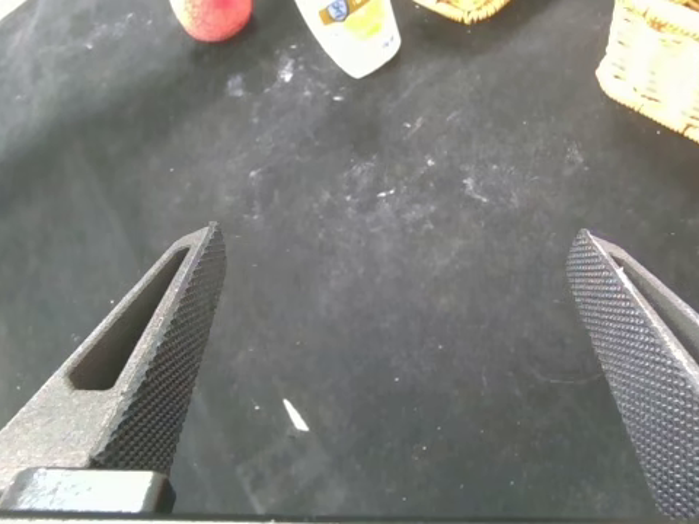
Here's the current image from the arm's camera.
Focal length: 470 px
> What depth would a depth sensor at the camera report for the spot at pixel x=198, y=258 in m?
0.122
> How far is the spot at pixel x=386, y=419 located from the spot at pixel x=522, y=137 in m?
0.191
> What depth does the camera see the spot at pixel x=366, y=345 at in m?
0.272
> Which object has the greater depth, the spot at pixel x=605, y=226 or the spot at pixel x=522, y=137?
spot at pixel x=522, y=137
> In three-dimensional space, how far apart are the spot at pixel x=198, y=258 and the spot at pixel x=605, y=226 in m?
0.223
